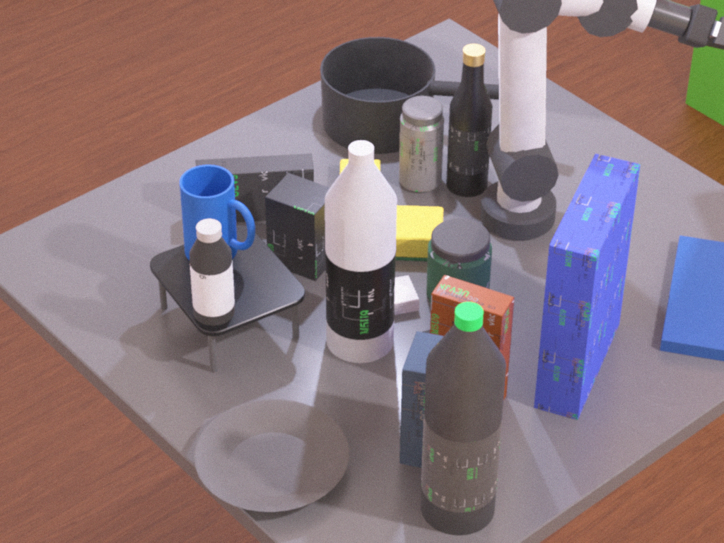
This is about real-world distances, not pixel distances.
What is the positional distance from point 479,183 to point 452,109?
0.127 m

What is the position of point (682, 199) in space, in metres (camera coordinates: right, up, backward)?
(0.458, 0.103, -2.569)

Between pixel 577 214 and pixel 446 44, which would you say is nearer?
pixel 577 214

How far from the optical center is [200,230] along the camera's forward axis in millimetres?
2169

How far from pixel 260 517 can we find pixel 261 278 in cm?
34.5

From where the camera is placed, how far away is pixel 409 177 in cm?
255.9

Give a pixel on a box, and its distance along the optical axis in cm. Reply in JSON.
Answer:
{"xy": [585, 285], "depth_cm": 209.2}

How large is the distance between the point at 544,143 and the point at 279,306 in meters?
0.448

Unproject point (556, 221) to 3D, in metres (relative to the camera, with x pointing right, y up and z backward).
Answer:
(0.273, 0.070, -2.530)

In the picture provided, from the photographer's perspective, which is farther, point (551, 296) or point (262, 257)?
point (262, 257)

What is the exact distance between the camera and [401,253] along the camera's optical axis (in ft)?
8.054

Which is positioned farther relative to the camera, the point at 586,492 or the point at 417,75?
the point at 417,75

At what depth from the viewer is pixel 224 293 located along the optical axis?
2.218 metres

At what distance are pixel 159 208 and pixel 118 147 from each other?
1505 mm

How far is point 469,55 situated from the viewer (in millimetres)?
2433

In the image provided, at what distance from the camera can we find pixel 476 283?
7.690ft

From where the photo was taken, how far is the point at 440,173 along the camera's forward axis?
2.573 metres

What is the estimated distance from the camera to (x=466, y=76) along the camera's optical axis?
8.064 feet
